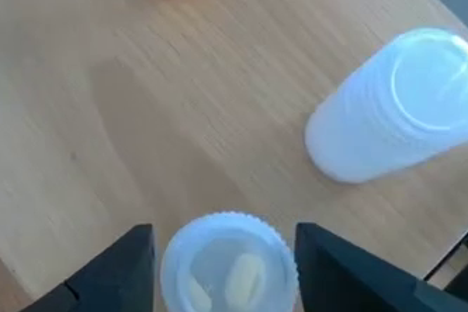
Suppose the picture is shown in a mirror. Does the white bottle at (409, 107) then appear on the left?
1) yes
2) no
1
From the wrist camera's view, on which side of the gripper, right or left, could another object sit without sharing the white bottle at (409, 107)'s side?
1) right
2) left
2
